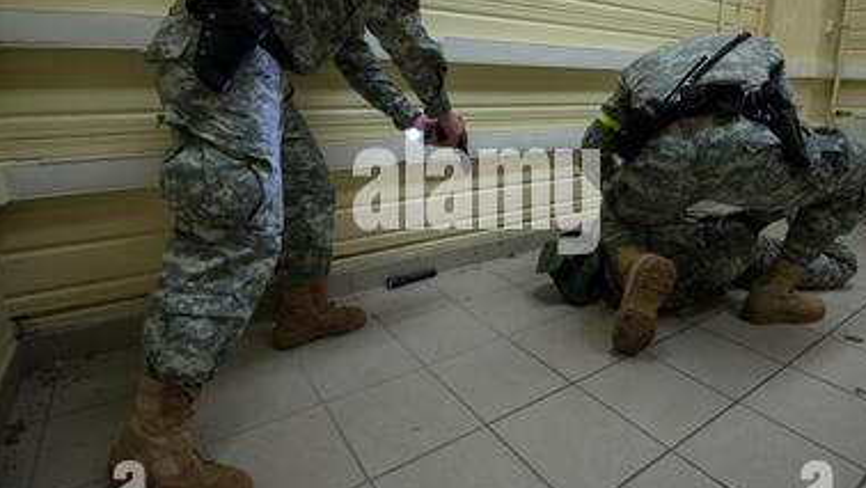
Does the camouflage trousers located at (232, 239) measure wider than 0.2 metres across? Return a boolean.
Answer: true
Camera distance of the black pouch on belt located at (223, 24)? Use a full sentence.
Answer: The camera depth at the black pouch on belt located at (223, 24) is 1.179 metres.
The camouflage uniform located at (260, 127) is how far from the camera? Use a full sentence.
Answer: From the viewpoint of this photo, the camouflage uniform located at (260, 127) is 1.216 metres away.
